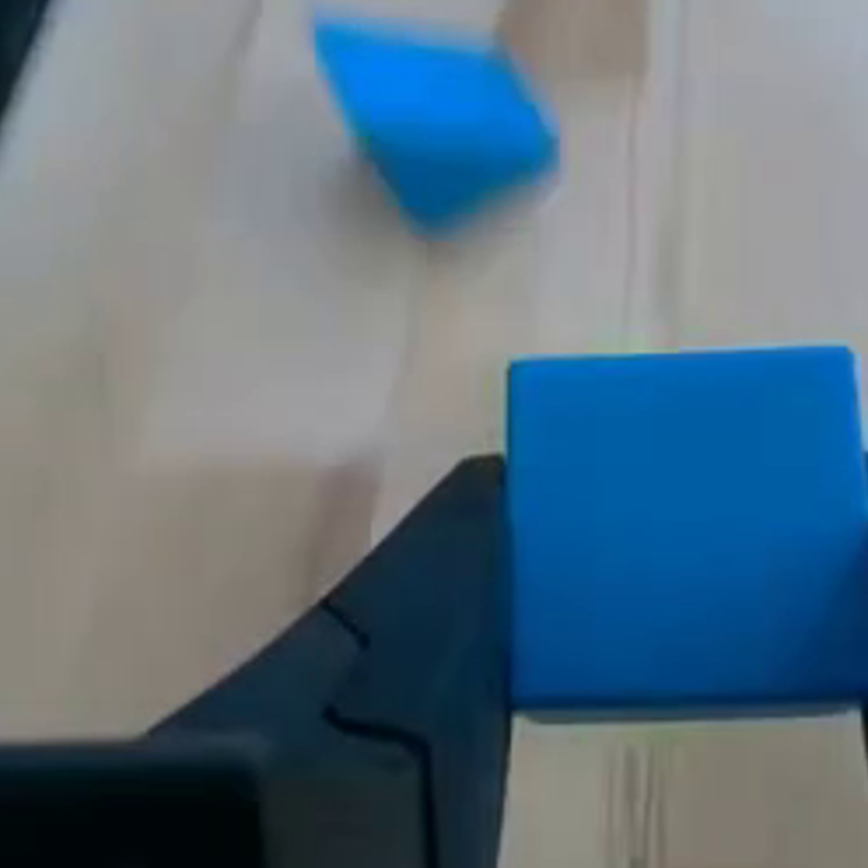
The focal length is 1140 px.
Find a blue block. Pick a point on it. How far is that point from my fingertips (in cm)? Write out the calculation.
Where the fingertips would meet: pixel (670, 505), depth: about 10.9 cm
Blue block: pixel (691, 491), depth: about 9.3 cm
Ahead = object depth - fingertip depth = 9.3 - 10.9 = -1.6 cm
Right of the fingertips: about 0.0 cm
Down from the fingertips: about -0.4 cm
Straight-line distance = sqrt(ahead^2 + right^2 + down^2) = sqrt((-1.6)^2 + 0.0^2 + (-0.4)^2) = 1.6 cm
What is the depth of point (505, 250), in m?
0.188
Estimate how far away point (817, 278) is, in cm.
17.3
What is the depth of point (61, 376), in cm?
19.4
